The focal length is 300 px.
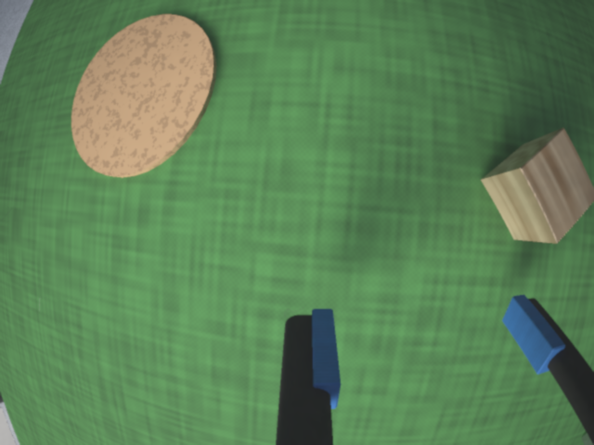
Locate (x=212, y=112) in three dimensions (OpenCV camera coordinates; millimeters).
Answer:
(-39, -50, 128)

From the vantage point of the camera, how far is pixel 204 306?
5.05 inches

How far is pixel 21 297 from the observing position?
14.5 centimetres

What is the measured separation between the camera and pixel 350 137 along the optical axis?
0.12m

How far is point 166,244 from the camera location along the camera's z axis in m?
0.13

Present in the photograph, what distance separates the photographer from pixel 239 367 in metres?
0.13

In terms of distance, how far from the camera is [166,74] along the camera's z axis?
12.7cm

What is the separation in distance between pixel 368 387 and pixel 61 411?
0.22 metres

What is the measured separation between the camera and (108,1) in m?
0.14

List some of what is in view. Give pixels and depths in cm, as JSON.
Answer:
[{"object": "coaster", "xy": [143, 95], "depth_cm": 12.8}, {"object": "block", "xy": [541, 188], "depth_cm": 8.2}]

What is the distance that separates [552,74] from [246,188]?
0.573 feet

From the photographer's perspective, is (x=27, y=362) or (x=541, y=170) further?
(x=27, y=362)

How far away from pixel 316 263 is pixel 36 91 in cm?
22.5

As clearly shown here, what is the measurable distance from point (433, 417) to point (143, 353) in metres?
0.15

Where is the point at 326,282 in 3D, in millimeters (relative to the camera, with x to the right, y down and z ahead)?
(12, 25, 122)

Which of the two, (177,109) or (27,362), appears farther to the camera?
(27,362)

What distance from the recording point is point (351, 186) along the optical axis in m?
0.12

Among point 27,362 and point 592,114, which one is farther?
point 27,362
